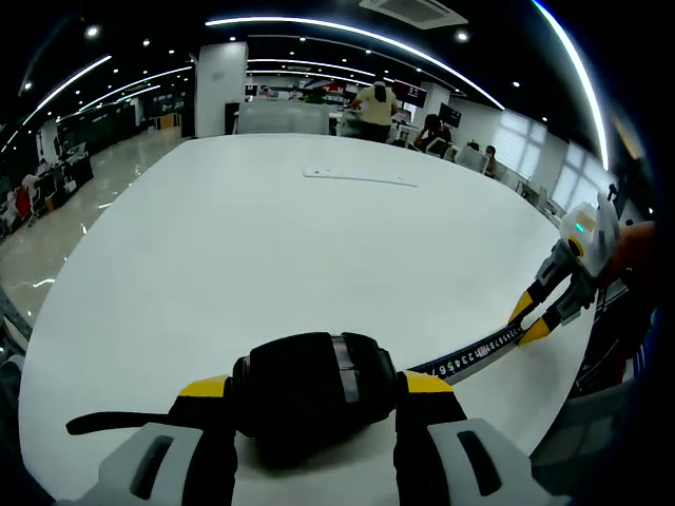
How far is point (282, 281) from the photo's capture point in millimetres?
220

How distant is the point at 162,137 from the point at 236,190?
5538 millimetres

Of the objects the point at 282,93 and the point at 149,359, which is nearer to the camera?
the point at 149,359

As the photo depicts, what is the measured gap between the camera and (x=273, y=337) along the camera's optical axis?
175 mm

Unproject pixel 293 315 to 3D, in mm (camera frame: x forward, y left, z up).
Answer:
(193, 30, -42)

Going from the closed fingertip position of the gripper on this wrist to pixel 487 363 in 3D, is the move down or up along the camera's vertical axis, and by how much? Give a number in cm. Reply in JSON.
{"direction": "down", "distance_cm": 3.5}

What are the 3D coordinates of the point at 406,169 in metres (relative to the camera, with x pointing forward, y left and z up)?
(0.600, -0.236, 0.299)

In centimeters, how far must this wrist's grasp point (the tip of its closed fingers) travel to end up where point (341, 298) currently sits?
10.2

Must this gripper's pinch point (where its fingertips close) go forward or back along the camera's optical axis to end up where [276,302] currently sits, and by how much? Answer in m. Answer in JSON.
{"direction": "forward", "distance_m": 0.086}

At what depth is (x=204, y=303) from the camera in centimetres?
18.7

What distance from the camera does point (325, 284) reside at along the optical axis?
8.86 inches

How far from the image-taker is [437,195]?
47.4 centimetres

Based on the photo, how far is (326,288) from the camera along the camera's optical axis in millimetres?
222

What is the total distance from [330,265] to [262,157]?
1.431 ft

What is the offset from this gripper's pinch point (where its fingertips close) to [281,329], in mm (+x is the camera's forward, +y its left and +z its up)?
(66, 43, 7)

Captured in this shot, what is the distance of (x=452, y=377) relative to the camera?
0.151 m

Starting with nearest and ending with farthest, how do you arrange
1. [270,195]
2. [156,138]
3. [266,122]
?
[270,195] → [266,122] → [156,138]

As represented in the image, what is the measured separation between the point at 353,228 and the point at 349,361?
9.66 inches

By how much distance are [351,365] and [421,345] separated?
0.429ft

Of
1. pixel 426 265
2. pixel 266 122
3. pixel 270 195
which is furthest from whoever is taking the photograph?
pixel 266 122

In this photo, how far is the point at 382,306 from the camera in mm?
213

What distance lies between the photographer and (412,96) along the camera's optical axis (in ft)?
14.933

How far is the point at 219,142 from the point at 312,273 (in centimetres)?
73.9

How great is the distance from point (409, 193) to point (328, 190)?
0.185 m

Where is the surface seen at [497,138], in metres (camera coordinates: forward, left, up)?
(3.874, -4.427, 3.402)

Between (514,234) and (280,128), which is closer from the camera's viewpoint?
(514,234)
